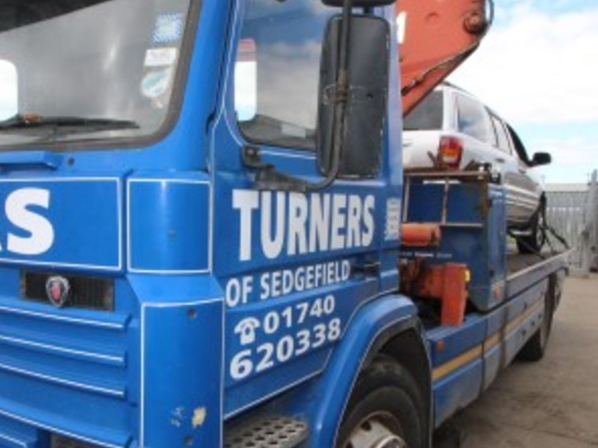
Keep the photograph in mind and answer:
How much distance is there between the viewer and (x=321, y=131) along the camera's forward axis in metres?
1.89

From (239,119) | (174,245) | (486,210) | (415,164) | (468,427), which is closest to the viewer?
(174,245)

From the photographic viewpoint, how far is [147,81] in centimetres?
177

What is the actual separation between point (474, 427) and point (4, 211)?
13.7 feet

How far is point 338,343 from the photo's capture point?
7.74 feet

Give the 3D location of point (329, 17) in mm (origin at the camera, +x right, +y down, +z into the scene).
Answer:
(100, -739, 2314)

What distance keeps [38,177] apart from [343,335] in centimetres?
128

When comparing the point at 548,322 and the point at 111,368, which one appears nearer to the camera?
the point at 111,368

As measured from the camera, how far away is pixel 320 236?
7.28 feet

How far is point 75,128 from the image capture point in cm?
177

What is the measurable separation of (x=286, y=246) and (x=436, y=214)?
7.89 feet

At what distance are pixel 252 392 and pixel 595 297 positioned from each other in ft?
43.9

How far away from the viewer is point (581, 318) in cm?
1056

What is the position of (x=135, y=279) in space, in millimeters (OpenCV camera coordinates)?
(-421, 143, 1526)

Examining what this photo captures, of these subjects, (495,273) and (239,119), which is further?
(495,273)

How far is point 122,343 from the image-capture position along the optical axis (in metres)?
1.53

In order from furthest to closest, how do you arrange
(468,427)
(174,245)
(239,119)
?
(468,427) → (239,119) → (174,245)

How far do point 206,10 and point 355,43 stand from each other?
44cm

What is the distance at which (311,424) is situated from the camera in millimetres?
2109

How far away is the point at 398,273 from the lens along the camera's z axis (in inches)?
118

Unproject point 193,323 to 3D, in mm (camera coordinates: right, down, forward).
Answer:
(-267, 251, 1506)

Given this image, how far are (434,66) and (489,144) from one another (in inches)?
138

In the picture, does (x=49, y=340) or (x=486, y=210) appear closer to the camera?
(x=49, y=340)
